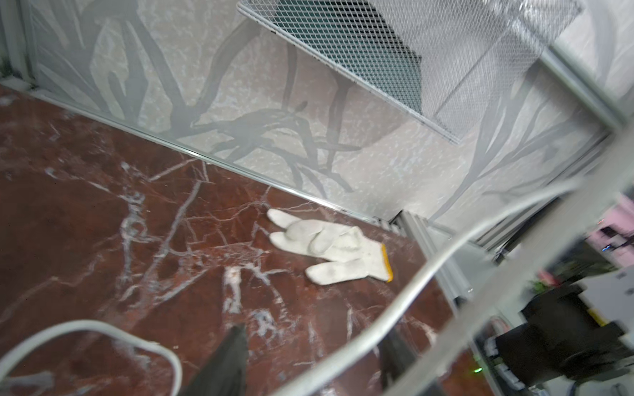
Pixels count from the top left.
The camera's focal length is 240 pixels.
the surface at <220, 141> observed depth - 45.1 cm
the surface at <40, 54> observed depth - 34.2 cm
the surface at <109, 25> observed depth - 33.6 cm
